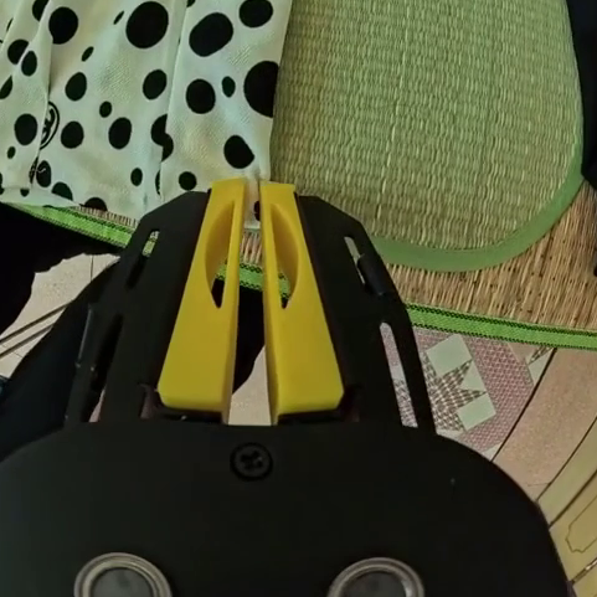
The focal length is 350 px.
Checking: how far is pixel (324,323) from my camera right now? Round it.
8 centimetres
Looking at this photo, what's the depth of pixel (160,25)? Round it.
16 centimetres
Compared with pixel (322,354), is pixel (134,124) closer to the camera?
No
Can you tell how far pixel (513,245) is from the camera? Round it.
20 centimetres
Depth estimate for pixel (468,111), please. Round it.
18 centimetres
Give the depth of pixel (71,49) relative to the camera. Round it.
16 centimetres
